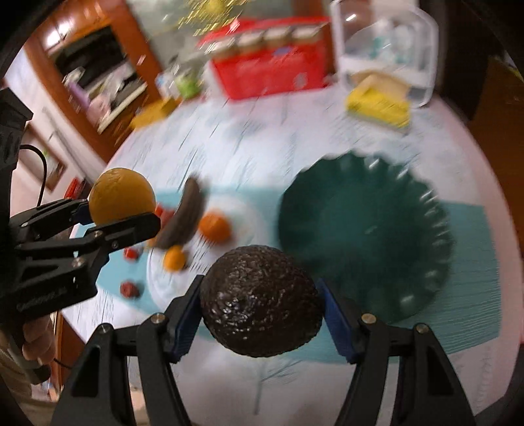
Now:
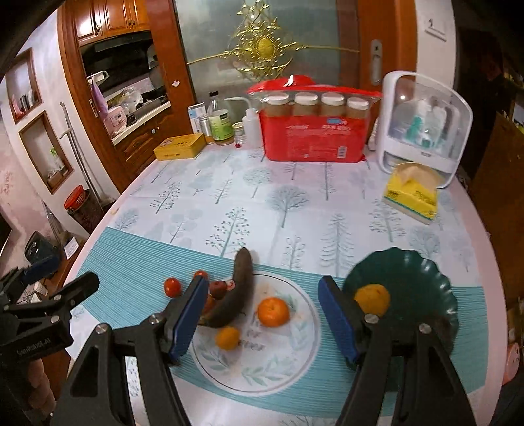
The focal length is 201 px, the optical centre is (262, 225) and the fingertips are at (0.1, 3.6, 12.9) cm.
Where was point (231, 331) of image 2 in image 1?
[175, 249]
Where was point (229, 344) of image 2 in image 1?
[173, 263]
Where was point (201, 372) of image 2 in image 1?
[156, 300]
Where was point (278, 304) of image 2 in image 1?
[216, 217]
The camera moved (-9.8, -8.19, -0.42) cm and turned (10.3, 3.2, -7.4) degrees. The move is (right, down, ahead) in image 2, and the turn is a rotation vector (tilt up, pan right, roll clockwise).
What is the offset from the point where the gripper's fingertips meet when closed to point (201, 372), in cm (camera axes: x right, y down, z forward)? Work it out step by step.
Same point in image 1: (156, 300)
Lens distortion: too large to triangulate
Depth ≈ 22.6 cm
Right of the camera ≈ -9.1 cm
Down from the camera ≈ 21.6 cm
Offset = (right, down, depth) - fingertips = (-9.1, 21.6, 22.6) - (0.1, 3.6, 12.9) = (-9.2, 18.0, 9.7) cm
Between the fingers? no
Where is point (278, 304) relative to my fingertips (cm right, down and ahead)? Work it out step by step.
Same point in image 1: (216, 217)
Lens distortion: small
With the camera's turn undone = (216, 217) rotated by (-10.3, -3.2, 7.4) degrees = (203, 247)
Disparity in x = 203 - 278 = -75 px
Pixels from centre = 203 - 262 = -59 px
Depth = (focal length × move right - pixels from centre × move ahead) / disparity = (201 × (-9.8) - (-59) × (-0.42)) / (-75) = (-1969.8 - 24.78) / (-75) = -1994.58 / (-75) = 26.6 cm
Right of the camera ≈ 2.1 cm
Down from the camera ≈ 11.0 cm
Offset = (right, down, depth) - fingertips = (2.1, 11.0, 26.6) - (0.1, 3.6, 12.9) = (2.0, 7.4, 13.7) cm
Between the fingers? no
